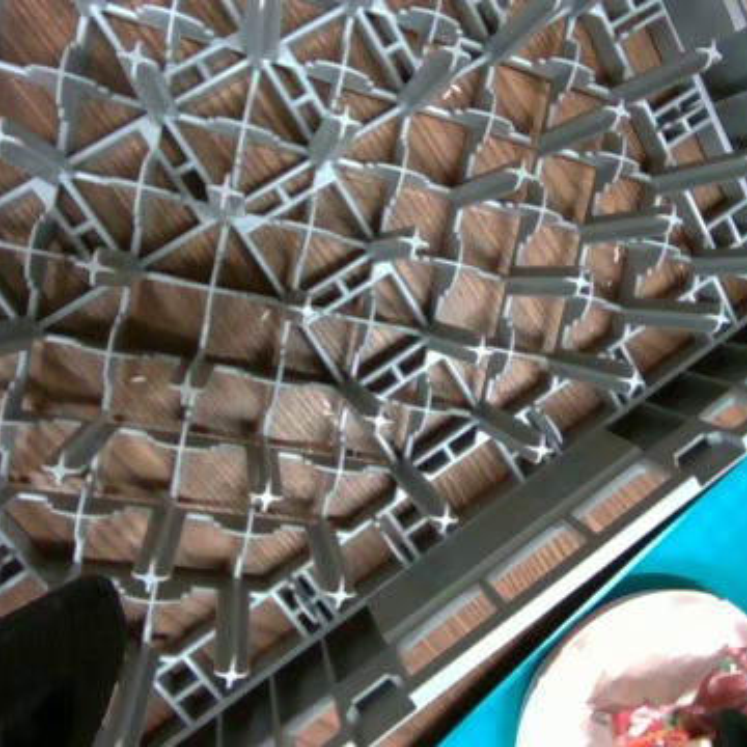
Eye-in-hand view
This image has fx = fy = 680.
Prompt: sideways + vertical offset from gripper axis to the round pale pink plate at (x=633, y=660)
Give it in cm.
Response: right 11.3cm / down 26.2cm

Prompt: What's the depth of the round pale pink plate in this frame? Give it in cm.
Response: 40.6cm

